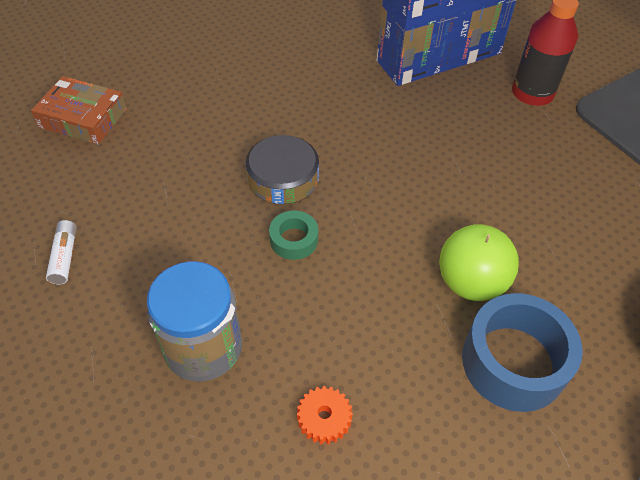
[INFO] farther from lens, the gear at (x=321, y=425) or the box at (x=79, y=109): box
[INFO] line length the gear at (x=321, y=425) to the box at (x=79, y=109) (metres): 0.49
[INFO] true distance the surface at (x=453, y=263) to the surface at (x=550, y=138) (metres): 0.29
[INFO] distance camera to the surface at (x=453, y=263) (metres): 0.63
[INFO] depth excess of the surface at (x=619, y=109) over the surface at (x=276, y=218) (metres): 0.13
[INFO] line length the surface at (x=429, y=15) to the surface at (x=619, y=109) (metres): 0.28
